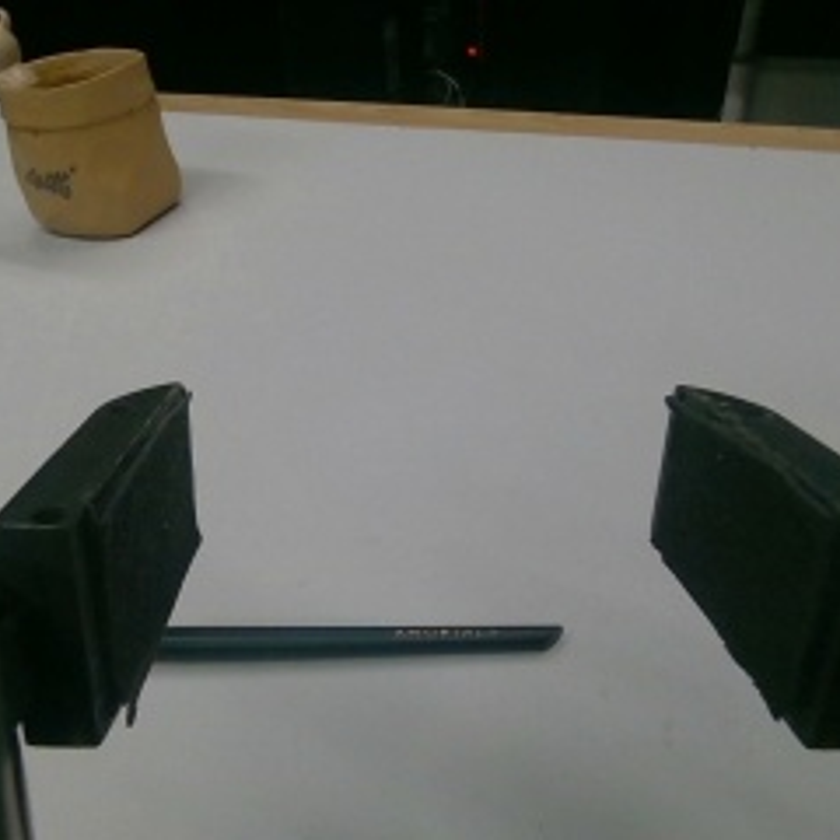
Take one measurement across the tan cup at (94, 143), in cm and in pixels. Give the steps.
Real span ~ 7.5 cm
Edge pixels: (14, 168), (158, 125)
Span in the image = sqrt((158 - 14)**2 + (168 - 125)**2) = 150 px
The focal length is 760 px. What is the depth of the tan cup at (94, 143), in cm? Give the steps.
Depth = focal length * real span / span in the image = 760 * 7.5 / 150 = 38.0 cm
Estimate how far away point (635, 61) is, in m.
1.59
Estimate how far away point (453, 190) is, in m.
0.38
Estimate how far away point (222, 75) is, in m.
1.39
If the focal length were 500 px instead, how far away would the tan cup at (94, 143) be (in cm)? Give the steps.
Depth = focal length * real span / span in the image = 500 * 7.5 / 150 = 25.0 cm
